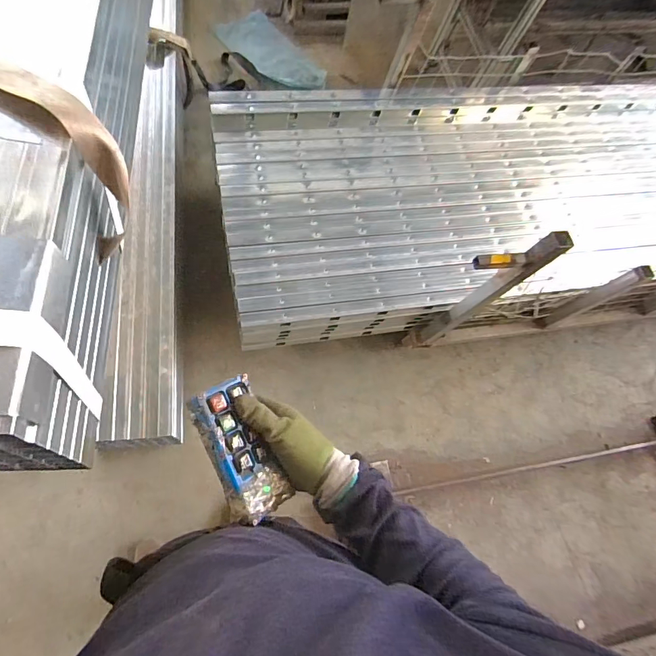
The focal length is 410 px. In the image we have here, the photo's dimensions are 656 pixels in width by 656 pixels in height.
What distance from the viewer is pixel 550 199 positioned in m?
1.527

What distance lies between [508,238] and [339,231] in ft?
1.793

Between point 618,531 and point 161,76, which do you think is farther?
point 618,531

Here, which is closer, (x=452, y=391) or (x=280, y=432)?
(x=280, y=432)

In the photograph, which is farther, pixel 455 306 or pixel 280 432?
pixel 455 306

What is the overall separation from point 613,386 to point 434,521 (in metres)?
1.041

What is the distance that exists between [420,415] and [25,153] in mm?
1520

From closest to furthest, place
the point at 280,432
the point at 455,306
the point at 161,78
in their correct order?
the point at 280,432 < the point at 455,306 < the point at 161,78

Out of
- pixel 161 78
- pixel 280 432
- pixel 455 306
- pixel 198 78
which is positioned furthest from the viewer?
pixel 198 78

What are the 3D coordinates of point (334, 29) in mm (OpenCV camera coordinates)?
(17, -1488, 2105)

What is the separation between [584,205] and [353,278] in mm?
911

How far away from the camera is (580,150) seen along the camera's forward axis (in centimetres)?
153.9

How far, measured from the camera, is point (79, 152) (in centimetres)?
42.1

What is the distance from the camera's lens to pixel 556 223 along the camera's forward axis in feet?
4.934

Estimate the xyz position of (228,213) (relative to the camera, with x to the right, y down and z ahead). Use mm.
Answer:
(-308, -345, 1229)

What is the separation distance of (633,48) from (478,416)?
141.3 cm

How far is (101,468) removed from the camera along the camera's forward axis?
1.287 m

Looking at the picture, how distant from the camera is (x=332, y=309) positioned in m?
1.212

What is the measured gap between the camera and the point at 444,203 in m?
1.383

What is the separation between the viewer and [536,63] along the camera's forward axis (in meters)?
1.540

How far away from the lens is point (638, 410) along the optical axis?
1935 millimetres

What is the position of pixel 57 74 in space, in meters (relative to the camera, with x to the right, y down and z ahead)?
(-0.294, -0.274, 0.425)

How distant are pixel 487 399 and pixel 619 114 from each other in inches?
45.54
